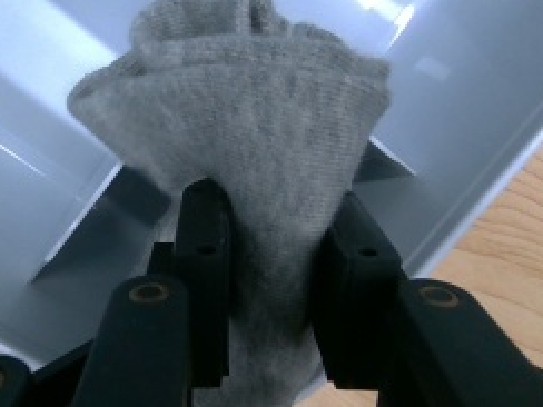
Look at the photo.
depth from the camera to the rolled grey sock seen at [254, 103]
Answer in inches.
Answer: 3.2 inches
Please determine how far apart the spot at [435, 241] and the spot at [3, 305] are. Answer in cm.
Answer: 9.4 centimeters
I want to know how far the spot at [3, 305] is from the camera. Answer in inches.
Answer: 3.9 inches
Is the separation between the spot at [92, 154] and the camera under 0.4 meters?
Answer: yes
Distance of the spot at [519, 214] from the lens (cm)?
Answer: 20.5 centimeters
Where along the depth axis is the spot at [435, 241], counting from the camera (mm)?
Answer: 109 millimeters
